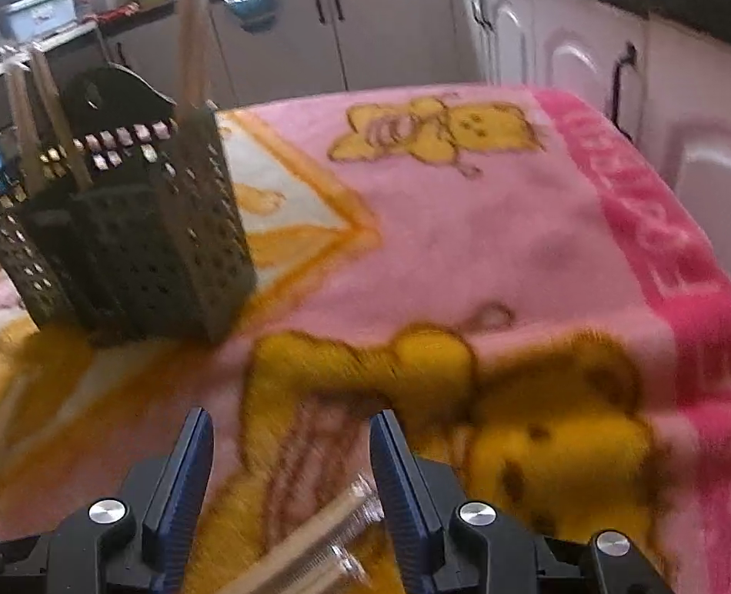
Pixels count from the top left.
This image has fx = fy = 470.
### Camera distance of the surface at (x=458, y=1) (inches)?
around 50.4 inches

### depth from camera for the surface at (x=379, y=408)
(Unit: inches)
around 8.6 inches

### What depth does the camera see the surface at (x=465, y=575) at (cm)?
around 6.9 centimeters

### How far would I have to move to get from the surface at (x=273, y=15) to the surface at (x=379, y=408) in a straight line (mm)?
around 1532 millimeters

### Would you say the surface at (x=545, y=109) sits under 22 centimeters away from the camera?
nope

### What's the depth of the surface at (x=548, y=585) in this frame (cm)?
around 6.8 centimeters

